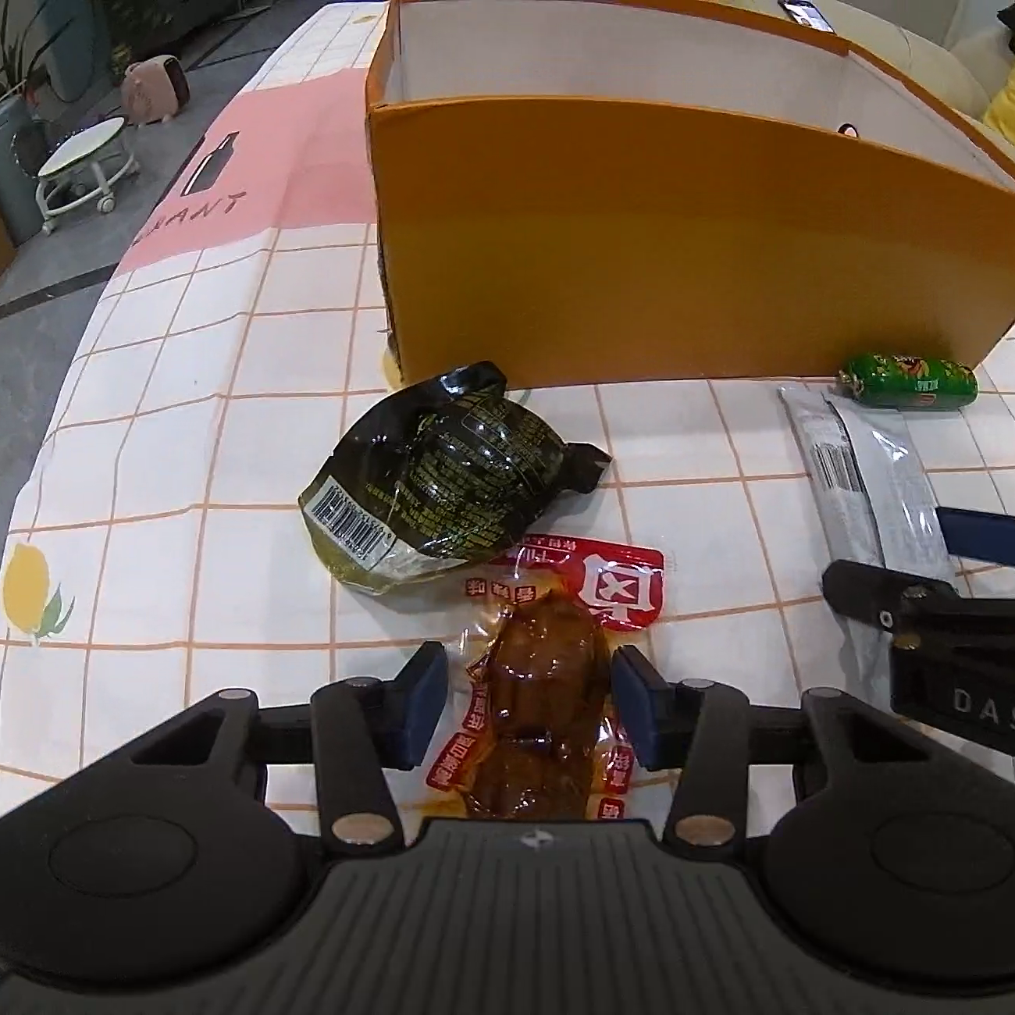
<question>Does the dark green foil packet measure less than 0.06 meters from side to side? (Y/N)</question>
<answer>N</answer>
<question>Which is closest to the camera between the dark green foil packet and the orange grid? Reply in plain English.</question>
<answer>That would be the dark green foil packet.</answer>
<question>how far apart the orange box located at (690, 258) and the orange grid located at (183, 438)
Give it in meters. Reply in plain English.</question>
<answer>I get 0.194 meters.</answer>
